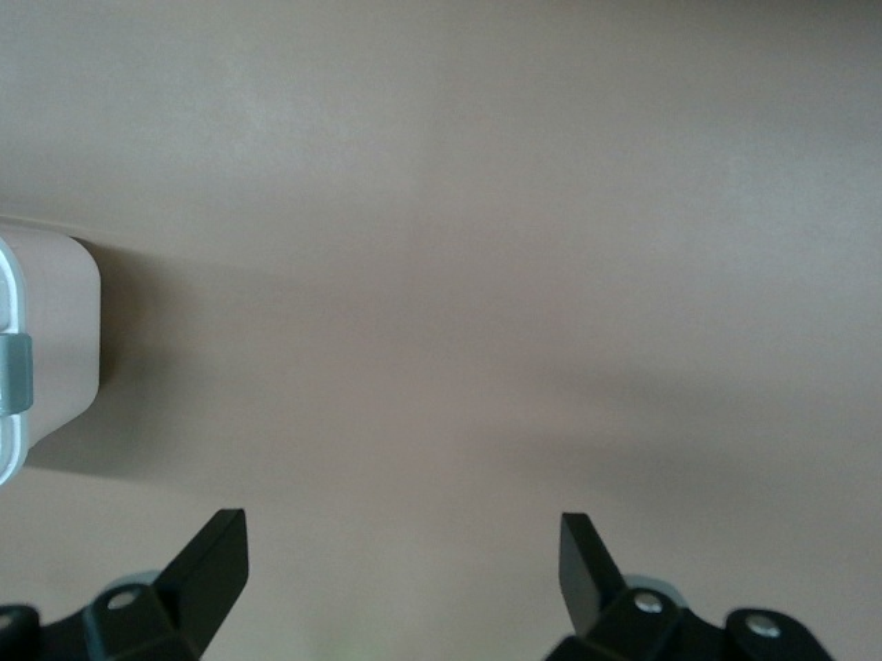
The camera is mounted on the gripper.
### Give me the side offset to the lid, measured from the fingertips. Give it in mm. Positive means right.
-314

### How far does the hand need to go straight ahead to be even with the lid? Give it in mm.
247

### How far vertically does the lid sit from the gripper's forward line, in the gripper's own frame? Give it in mm. Count up as positive.
15

